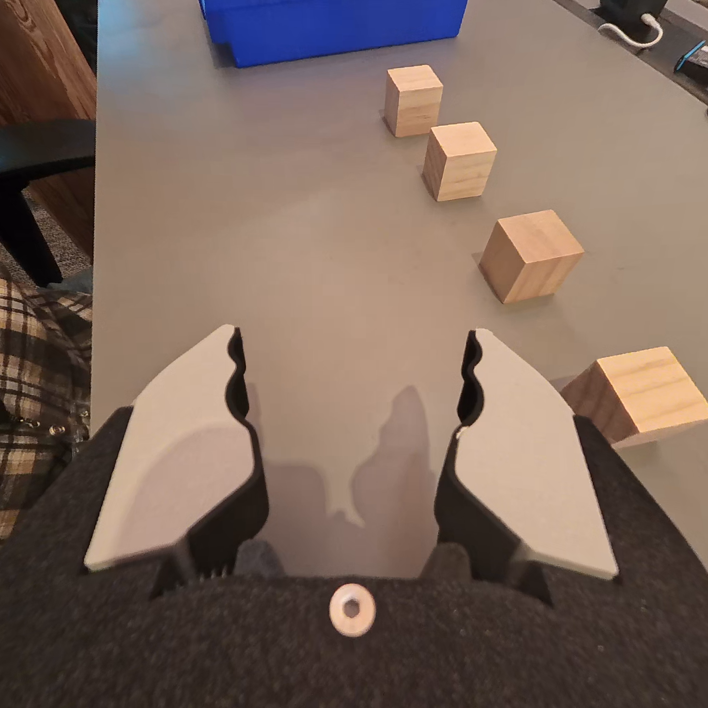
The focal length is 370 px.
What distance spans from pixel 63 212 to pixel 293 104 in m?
0.680

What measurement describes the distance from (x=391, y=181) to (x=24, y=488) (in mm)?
351

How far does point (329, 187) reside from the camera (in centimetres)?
30.7

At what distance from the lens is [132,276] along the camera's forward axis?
0.259 m

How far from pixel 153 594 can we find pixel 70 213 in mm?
978

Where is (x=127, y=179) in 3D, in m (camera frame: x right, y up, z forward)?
(-0.190, 0.147, 0.312)

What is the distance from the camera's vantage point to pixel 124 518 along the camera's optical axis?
64 mm

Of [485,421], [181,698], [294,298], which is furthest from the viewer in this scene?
[294,298]

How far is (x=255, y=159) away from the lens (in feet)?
1.067

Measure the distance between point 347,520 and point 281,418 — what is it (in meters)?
0.065

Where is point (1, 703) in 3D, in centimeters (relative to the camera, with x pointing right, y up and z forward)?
(-4.2, -4.1, 4.4)

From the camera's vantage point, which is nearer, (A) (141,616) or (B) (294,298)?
(A) (141,616)

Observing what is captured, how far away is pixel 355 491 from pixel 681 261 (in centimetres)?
28.3

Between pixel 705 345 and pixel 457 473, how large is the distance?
0.256m

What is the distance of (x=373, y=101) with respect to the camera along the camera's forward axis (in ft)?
1.221

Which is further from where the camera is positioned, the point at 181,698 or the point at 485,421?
the point at 485,421

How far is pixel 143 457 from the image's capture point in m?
0.075

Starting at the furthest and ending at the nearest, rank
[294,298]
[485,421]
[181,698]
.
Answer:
[294,298] > [485,421] > [181,698]

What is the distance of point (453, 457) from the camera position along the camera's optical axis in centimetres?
7.7

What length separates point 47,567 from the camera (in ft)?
0.186

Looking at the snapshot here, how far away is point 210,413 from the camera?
86 mm

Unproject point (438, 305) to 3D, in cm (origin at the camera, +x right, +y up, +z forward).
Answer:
(5.6, 3.2, 24.7)
